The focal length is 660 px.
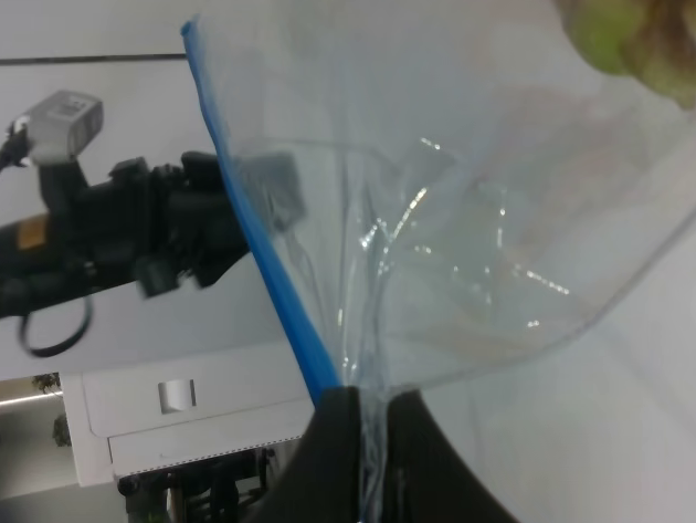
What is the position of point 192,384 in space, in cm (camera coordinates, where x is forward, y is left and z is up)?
(155.2, 36.2, -28.6)

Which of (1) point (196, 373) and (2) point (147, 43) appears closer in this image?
(2) point (147, 43)

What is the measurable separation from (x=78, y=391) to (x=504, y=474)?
1290 millimetres

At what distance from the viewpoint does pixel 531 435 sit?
31.9 centimetres

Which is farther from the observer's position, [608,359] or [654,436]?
[608,359]

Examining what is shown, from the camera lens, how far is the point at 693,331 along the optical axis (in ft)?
0.736

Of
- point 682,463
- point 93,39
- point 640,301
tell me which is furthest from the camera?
point 93,39

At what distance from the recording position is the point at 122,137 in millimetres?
732

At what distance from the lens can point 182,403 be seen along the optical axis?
1.542m

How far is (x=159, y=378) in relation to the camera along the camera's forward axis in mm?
1499

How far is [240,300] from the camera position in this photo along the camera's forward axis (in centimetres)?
95.1

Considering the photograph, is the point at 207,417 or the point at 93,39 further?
the point at 207,417

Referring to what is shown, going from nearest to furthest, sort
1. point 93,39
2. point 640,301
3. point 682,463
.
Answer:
point 682,463 → point 640,301 → point 93,39

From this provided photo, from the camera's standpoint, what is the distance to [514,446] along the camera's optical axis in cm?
33.5

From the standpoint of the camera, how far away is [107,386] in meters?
1.467

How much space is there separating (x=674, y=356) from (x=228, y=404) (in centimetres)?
141.0

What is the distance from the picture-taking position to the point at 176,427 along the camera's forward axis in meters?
1.551

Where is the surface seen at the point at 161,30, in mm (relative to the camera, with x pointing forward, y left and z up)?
(665, 184, 229)

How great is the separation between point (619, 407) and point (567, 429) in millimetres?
196

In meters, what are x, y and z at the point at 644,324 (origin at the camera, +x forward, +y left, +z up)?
(0.242, -0.107, -0.023)

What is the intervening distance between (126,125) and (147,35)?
0.347 ft

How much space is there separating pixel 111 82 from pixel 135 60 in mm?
36

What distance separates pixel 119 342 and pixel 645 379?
32.02 inches
